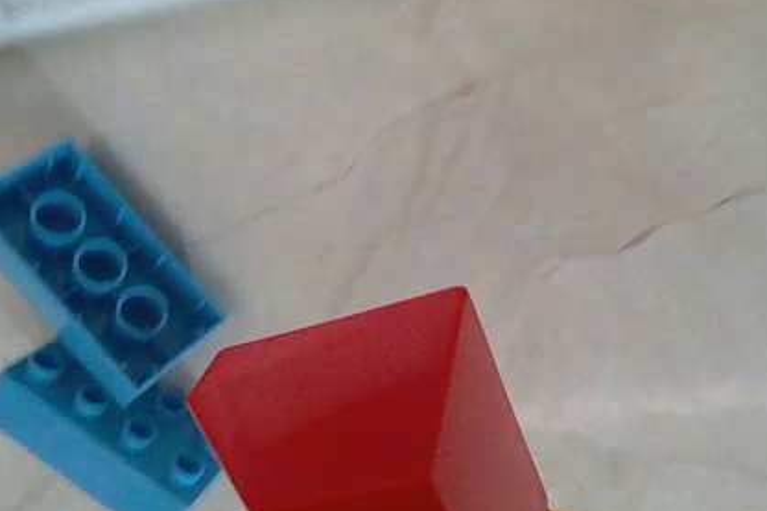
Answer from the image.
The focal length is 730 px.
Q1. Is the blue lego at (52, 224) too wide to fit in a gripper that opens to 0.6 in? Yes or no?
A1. Yes

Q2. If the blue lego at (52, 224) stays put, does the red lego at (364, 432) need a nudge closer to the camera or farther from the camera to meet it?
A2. farther

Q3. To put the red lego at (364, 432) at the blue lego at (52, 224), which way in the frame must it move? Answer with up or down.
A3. up

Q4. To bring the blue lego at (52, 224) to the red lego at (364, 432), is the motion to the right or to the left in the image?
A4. right

